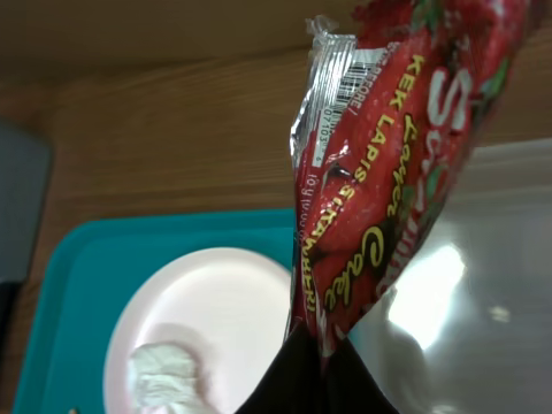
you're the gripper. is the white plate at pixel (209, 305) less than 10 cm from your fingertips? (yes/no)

No

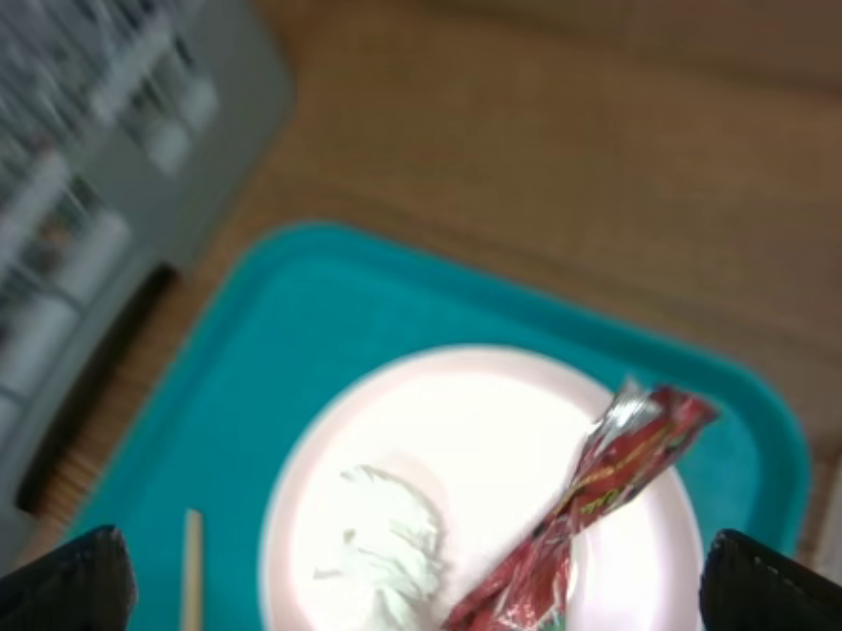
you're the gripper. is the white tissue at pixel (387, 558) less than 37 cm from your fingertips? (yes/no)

Yes

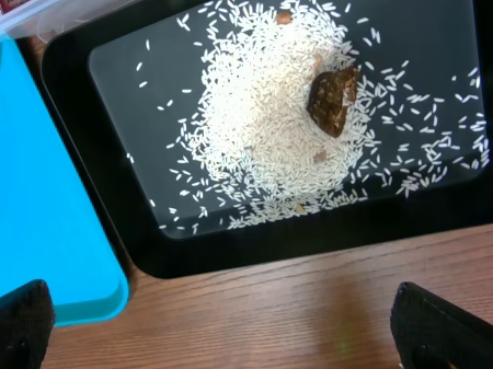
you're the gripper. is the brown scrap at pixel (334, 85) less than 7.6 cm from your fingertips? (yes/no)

No

